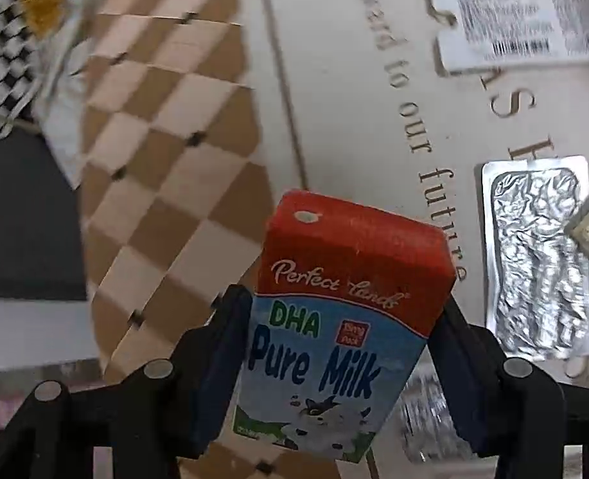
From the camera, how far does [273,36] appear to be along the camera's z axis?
0.848ft

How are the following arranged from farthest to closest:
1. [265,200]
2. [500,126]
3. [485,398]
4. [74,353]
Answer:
[74,353] > [265,200] > [500,126] > [485,398]

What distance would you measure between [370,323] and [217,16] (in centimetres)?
28.5

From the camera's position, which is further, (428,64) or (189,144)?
(189,144)

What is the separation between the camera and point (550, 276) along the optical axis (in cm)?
18.2

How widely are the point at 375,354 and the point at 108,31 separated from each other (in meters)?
0.41

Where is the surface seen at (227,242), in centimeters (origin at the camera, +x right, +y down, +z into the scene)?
(-4.5, 0.2, 26.1)

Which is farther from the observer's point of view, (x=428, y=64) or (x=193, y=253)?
(x=193, y=253)

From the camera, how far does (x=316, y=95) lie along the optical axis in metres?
0.24

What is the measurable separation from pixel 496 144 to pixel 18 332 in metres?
1.08

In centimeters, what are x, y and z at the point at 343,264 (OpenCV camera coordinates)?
(1.1, 0.6, 9.2)

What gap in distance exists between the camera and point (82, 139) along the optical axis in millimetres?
335

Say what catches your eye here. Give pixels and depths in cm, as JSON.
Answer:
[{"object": "dark tray", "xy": [5, 216], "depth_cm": 72.0}, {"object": "printed white card", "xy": [532, 19], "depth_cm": 18.8}, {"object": "checkered mat", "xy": [165, 113], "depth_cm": 29.2}, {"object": "small milk carton", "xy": [340, 317], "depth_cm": 9.8}]

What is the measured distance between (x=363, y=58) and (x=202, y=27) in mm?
146

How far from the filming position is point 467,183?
203 mm

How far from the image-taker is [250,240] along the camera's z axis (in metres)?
0.25

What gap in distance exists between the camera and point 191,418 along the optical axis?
69 millimetres

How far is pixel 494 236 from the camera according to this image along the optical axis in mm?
195
